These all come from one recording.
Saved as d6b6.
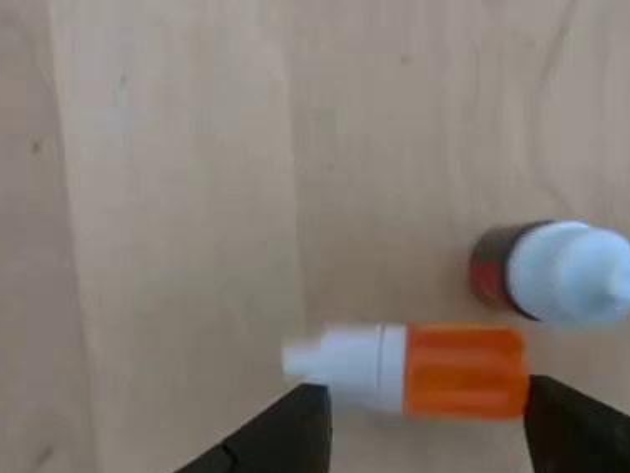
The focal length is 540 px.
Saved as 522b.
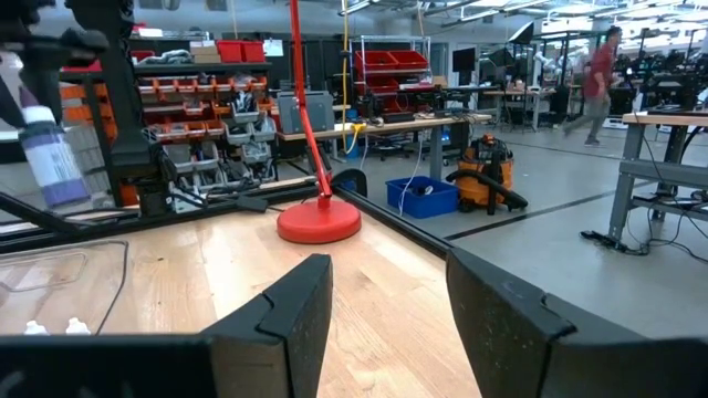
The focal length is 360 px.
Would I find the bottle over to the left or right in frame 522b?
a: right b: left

b: left

